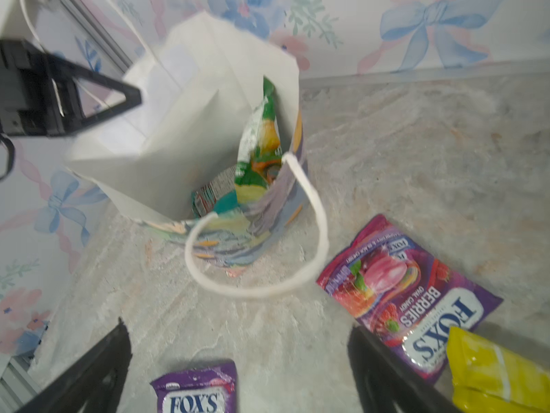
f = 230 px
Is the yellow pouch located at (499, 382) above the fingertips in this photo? no
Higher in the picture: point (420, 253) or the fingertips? point (420, 253)
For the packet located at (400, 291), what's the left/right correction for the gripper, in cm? right by 19.8 centimeters
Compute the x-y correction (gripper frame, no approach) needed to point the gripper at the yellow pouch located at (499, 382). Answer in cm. right by 24.8 centimeters, down by 14.9 centimeters
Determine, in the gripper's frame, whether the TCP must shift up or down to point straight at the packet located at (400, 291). down
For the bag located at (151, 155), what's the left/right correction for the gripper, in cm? left by 10.8 centimeters
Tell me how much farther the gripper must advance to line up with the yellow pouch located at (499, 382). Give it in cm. roughly 6.2 centimeters
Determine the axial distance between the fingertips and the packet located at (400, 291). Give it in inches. roughly 5.7 inches
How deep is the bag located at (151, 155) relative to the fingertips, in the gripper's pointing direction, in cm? roughly 22.7 centimeters
